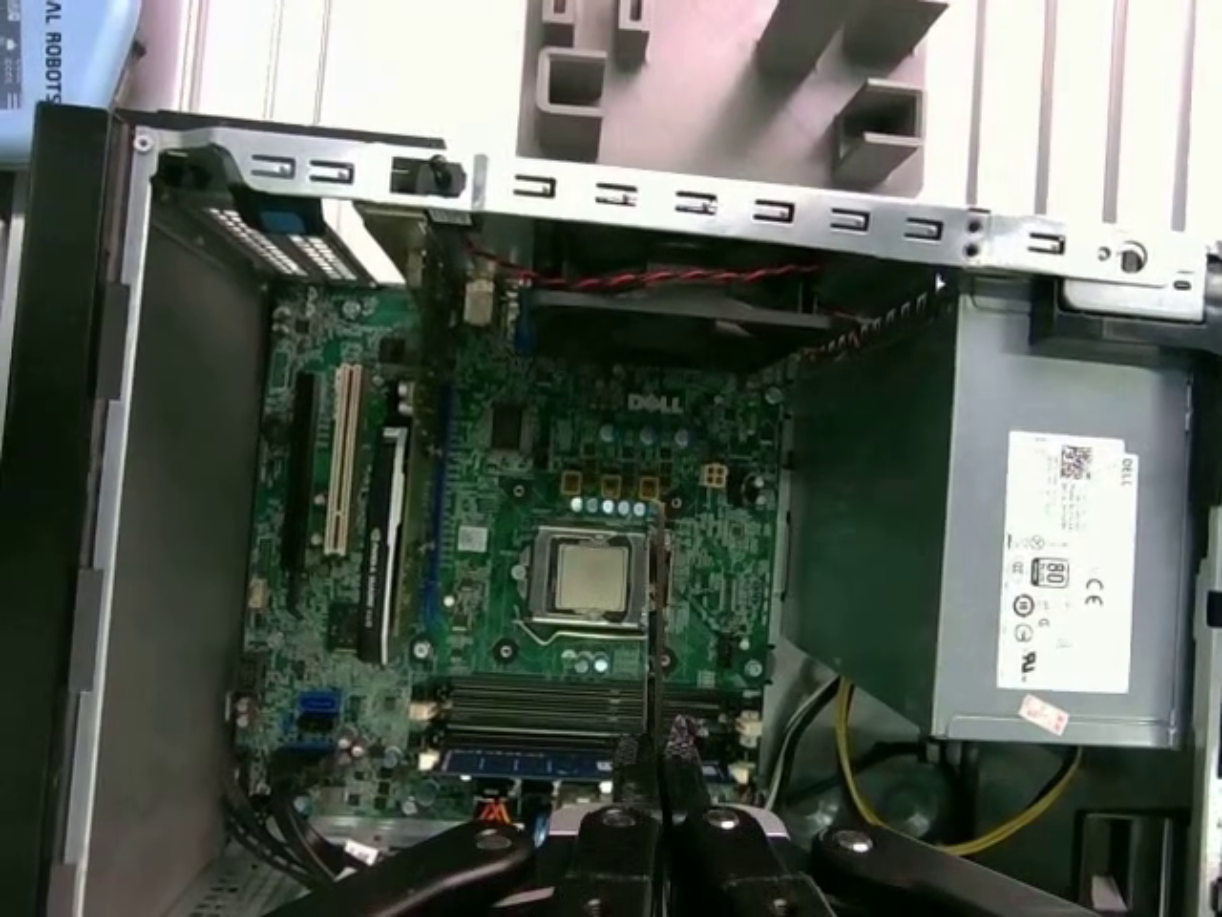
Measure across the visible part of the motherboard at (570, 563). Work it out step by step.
Physical span ~ 24.8 cm
Edge pixels: (253, 534), (777, 583)
Span in pixels = sqrt((777 - 253)**2 + (583 - 534)**2) = 526 px
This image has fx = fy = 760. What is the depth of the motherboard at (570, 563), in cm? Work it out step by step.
Depth = focal length * physical span / span in pixels = 760 * 24.8 / 526 = 35.8 cm
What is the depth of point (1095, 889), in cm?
23.2
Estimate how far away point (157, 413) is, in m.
0.266
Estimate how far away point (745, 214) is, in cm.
20.8
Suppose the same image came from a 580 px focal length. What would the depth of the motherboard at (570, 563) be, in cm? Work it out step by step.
Depth = focal length * physical span / span in pixels = 580 * 24.8 / 526 = 27.3 cm
